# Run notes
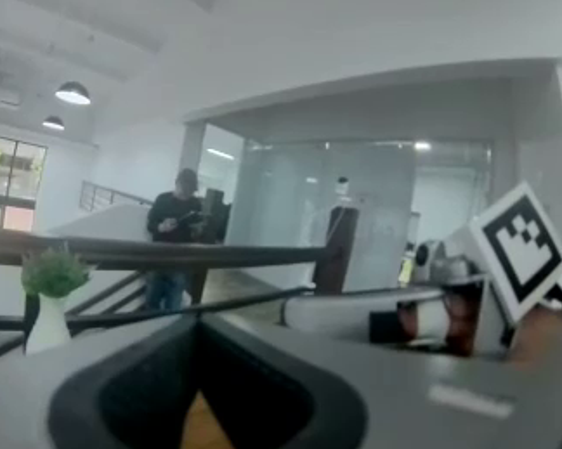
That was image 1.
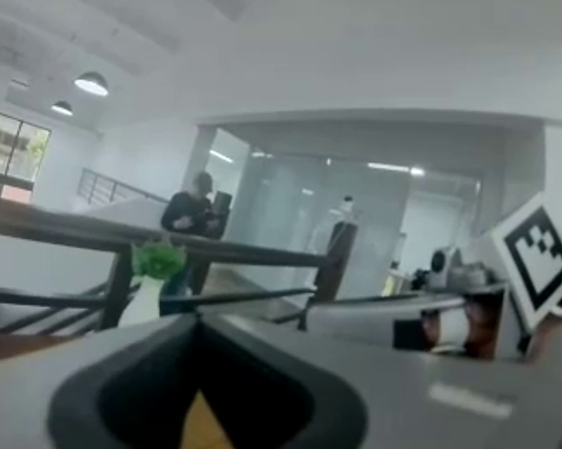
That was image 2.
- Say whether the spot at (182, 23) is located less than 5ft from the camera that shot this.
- No.
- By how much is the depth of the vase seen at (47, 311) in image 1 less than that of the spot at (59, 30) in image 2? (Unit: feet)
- 8.1ft.
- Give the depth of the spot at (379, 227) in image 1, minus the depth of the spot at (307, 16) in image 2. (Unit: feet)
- 4.4ft.
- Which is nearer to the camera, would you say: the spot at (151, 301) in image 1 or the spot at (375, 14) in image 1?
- The spot at (375, 14) in image 1.
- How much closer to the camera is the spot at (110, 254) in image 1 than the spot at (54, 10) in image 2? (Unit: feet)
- 5.9ft.
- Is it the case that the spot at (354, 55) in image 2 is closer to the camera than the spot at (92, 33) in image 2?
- Yes.
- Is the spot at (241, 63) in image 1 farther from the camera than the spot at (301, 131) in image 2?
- No.
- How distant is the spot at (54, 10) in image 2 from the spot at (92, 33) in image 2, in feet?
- 2.7ft.
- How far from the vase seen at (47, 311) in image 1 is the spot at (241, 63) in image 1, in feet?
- 8.9ft.
